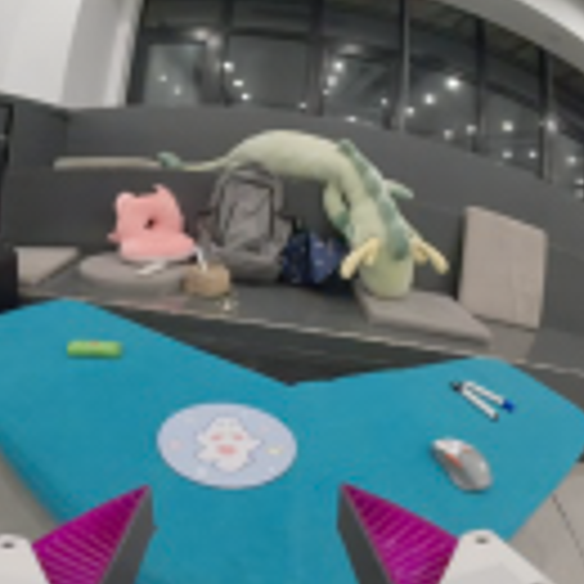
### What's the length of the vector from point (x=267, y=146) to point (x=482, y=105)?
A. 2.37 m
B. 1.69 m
A.

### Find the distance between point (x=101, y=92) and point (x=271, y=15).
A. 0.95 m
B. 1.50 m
B.

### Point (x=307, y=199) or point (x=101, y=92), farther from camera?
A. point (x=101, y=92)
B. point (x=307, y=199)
A.

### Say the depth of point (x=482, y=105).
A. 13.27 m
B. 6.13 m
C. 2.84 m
C.

